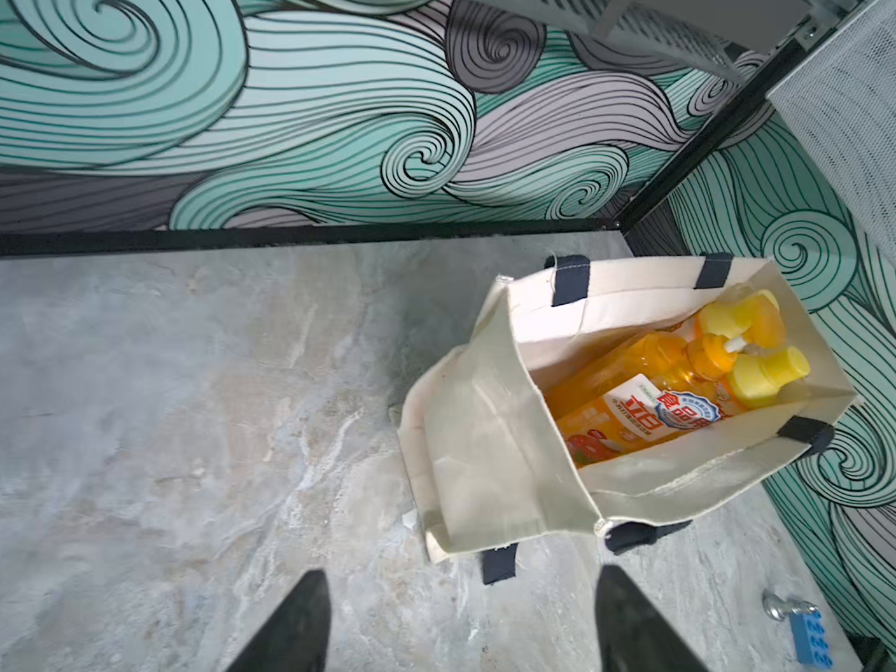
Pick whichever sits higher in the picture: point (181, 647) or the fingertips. the fingertips
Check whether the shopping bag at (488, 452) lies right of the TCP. yes
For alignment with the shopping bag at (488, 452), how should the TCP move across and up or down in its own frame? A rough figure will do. right by 2 cm; down by 12 cm
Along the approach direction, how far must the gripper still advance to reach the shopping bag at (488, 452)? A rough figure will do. 17 cm
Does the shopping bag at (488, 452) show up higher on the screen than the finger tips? yes
